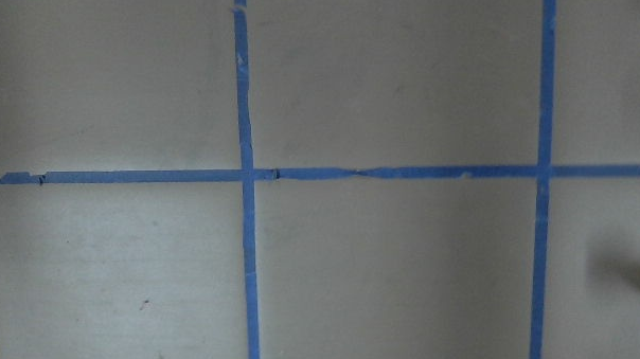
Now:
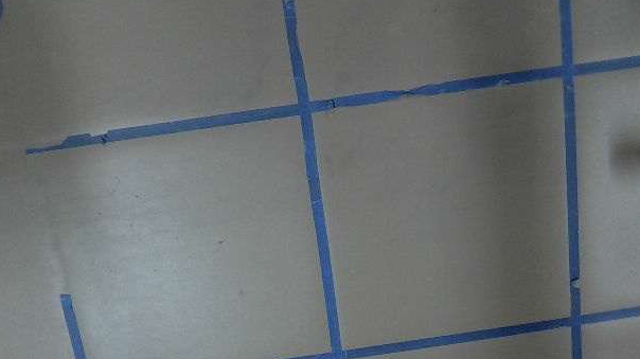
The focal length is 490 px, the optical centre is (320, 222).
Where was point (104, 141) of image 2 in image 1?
[41, 182]
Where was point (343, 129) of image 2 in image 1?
[287, 202]
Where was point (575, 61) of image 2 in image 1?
[553, 162]
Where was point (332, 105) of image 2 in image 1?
[277, 175]
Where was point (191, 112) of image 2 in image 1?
[131, 164]
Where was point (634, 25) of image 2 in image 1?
[627, 129]
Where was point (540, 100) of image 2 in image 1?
[509, 198]
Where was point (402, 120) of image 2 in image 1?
[351, 200]
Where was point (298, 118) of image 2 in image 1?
[239, 184]
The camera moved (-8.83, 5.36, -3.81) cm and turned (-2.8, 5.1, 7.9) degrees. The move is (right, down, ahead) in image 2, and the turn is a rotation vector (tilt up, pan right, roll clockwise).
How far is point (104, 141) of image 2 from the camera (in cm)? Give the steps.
Match in image 1: (41, 182)
Lens distortion: small
Without the rotation = (41, 182) rotated by (2.8, -5.1, -7.9) degrees = (-26, 199)
Shift in x = -26 - 104 = -130 px
Pixels from centre = -26 - 320 = -346 px
Depth = (focal length * move right - pixels from centre * move ahead) / shift = (490 * (-8.83) - (-346) * (-3.81)) / (-130) = (-4326.7 - 1318.26) / (-130) = -5644.96 / (-130) = 43.4 cm
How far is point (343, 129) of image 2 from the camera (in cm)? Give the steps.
Match in image 1: (287, 202)
Lens distortion: small
Without the rotation = (287, 202) rotated by (2.8, -5.1, -7.9) degrees = (239, 186)
Shift in x = 239 - 343 = -104 px
Pixels from centre = 239 - 320 = -81 px
Depth = (focal length * move right - pixels from centre * move ahead) / shift = (490 * (-8.83) - (-81) * (-3.81)) / (-104) = (-4326.7 - 308.61) / (-104) = -4635.31 / (-104) = 44.6 cm
